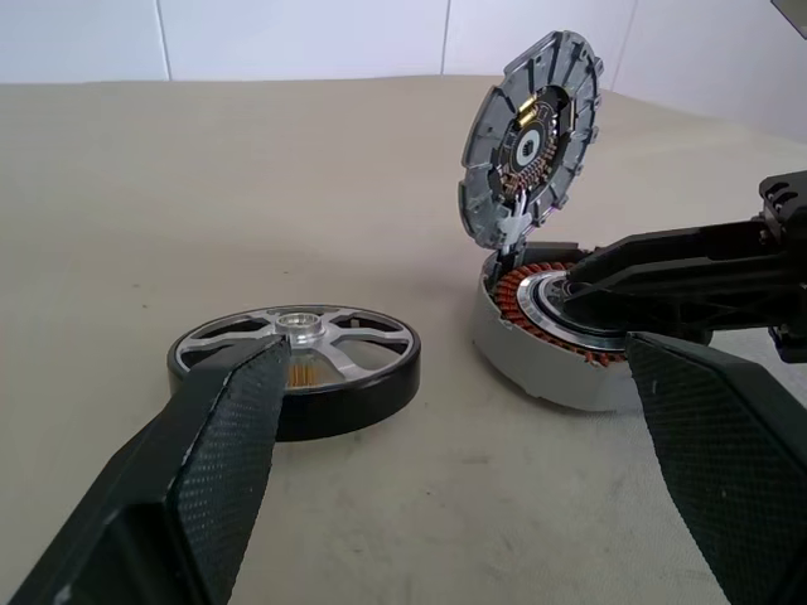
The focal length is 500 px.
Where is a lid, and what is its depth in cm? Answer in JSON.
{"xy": [534, 129], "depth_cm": 19.6}
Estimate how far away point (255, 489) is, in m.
0.08
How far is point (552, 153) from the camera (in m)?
0.21
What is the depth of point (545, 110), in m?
0.20
